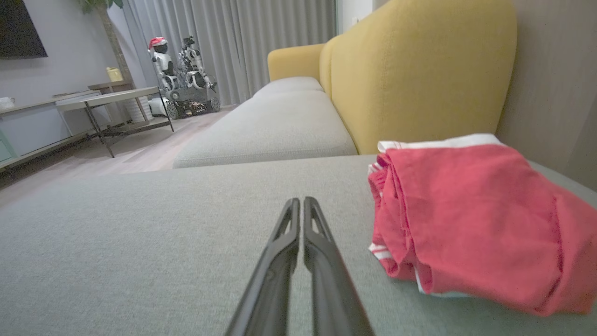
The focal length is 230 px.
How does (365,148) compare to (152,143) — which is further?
(152,143)

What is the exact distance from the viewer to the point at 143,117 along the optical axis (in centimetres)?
296.4

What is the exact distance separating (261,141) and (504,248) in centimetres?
59.9

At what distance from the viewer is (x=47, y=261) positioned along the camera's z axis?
263 millimetres

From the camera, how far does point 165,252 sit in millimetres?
253

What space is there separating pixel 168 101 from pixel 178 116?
24.4 centimetres

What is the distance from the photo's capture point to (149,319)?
0.192 meters

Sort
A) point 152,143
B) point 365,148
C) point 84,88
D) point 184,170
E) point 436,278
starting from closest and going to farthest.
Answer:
point 436,278 < point 184,170 < point 365,148 < point 152,143 < point 84,88

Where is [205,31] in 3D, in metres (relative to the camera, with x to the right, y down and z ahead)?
(-1.321, -2.205, 3.225)

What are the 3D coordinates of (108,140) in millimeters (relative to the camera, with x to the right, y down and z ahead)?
(-2028, -494, 2401)

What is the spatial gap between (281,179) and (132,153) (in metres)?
2.068

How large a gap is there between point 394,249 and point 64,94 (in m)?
3.203

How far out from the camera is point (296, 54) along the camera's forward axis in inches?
102.17

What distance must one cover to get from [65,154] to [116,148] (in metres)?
0.531

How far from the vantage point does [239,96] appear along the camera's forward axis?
144.10 inches

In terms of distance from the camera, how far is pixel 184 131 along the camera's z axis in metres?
2.401

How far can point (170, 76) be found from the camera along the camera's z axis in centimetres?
321.4

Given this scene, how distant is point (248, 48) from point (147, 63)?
5.005 ft

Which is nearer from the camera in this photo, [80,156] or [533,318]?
[533,318]

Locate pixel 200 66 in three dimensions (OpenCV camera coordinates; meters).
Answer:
(-1.321, -1.620, 3.060)

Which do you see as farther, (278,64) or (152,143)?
(278,64)

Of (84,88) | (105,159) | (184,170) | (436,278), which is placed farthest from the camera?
(84,88)

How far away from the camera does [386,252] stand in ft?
0.709
